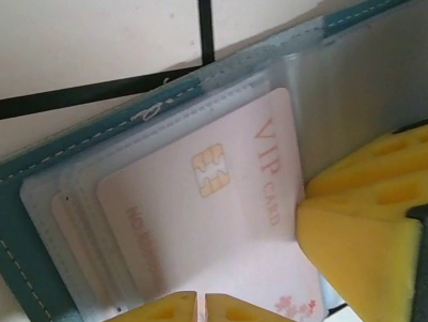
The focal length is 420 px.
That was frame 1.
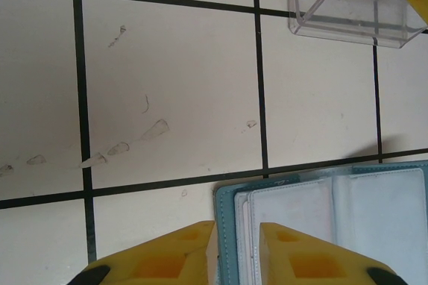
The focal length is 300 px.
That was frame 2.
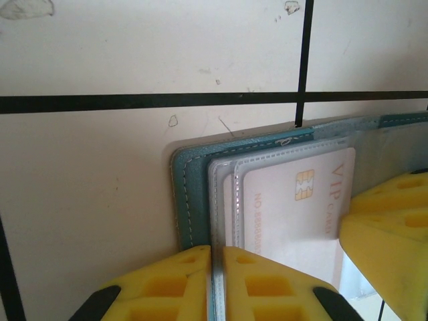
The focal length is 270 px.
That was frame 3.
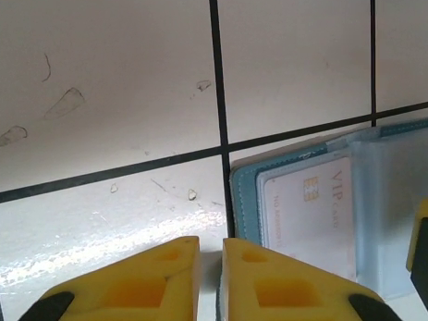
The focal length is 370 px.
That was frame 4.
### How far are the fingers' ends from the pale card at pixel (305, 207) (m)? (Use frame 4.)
I estimate 0.104 m.

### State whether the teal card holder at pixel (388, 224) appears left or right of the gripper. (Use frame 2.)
I'd say right.

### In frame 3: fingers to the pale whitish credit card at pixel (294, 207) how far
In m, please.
roughly 0.035 m

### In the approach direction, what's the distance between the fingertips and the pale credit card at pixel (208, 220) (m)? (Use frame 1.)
Approx. 0.024 m.

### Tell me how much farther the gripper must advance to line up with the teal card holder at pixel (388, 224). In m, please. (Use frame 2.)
Approximately 0.084 m.

